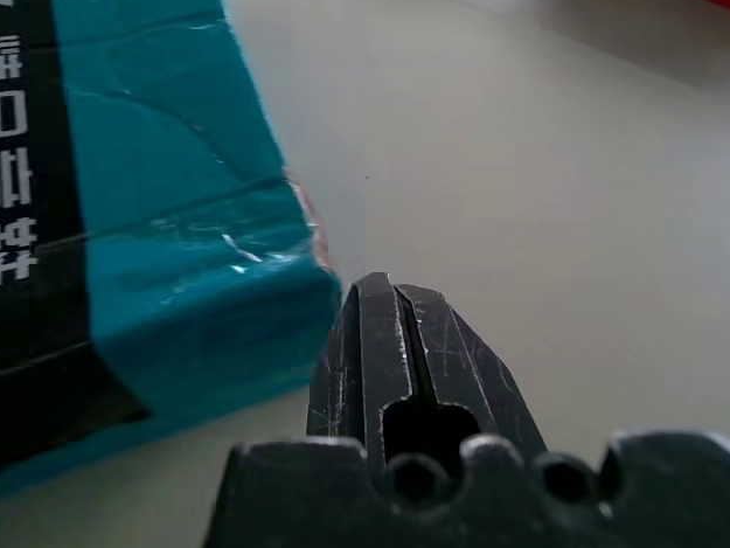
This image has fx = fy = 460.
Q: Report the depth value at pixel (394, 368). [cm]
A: about 6.7 centimetres
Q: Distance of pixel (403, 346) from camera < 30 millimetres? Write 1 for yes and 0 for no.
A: 0
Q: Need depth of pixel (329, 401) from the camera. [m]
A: about 0.067 metres
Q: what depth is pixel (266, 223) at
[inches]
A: about 4.1 inches
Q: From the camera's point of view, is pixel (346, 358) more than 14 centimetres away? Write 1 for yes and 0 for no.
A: 0
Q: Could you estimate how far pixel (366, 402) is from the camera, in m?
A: about 0.063 metres
